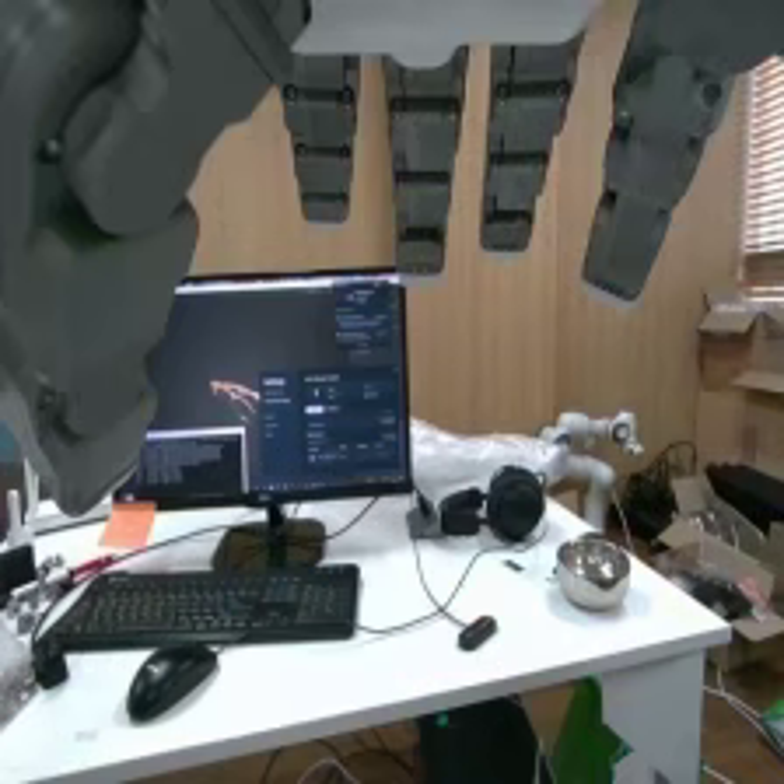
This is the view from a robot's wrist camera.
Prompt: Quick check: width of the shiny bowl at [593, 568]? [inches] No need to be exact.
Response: 4 inches

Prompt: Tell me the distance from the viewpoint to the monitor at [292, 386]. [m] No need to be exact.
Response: 0.90 metres

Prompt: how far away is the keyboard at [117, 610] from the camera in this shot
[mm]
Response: 731 millimetres

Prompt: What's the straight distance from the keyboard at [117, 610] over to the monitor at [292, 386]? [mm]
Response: 390 millimetres

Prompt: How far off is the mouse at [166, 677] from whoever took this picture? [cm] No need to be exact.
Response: 57 centimetres

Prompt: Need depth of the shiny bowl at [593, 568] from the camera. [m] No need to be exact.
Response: 0.74 metres

